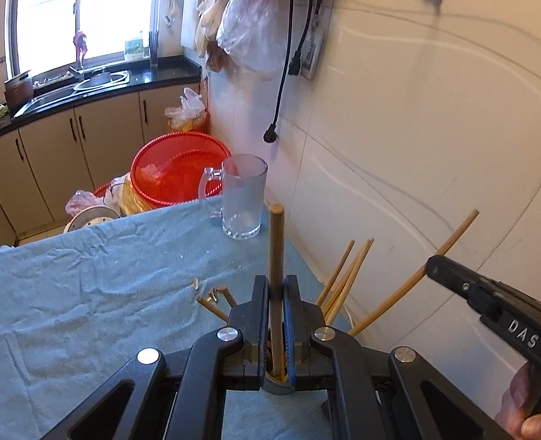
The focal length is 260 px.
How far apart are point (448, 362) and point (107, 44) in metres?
2.244

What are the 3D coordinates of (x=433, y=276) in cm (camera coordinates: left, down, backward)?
(-12.1, 4.2, -16.0)

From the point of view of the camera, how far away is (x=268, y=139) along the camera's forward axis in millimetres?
665

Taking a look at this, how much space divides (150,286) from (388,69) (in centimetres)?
53.5

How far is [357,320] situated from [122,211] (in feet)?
2.615

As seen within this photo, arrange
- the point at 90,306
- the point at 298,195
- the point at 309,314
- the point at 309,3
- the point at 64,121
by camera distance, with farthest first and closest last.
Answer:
the point at 64,121
the point at 298,195
the point at 309,3
the point at 90,306
the point at 309,314

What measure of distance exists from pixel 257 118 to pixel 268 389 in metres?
0.716

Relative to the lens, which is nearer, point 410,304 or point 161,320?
point 161,320

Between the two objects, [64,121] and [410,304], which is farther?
[64,121]

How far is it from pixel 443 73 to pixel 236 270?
46.5 cm

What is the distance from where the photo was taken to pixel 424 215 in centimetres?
35.4

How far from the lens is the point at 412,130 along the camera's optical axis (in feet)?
1.086

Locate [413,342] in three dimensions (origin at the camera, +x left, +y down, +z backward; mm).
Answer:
(-284, 246, -414)

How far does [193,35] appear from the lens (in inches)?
43.53

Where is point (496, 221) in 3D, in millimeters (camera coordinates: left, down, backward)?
(-298, 4, -243)

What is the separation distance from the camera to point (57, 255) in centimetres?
39.7

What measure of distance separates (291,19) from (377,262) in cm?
56.2

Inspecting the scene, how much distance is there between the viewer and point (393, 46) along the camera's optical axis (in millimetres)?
300

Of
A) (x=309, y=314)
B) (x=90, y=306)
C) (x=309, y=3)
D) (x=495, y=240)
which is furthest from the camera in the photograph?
(x=309, y=3)

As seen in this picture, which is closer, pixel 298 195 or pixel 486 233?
pixel 486 233

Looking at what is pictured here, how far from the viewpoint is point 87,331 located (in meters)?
0.313

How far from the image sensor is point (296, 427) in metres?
0.269

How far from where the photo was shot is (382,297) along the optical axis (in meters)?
0.477
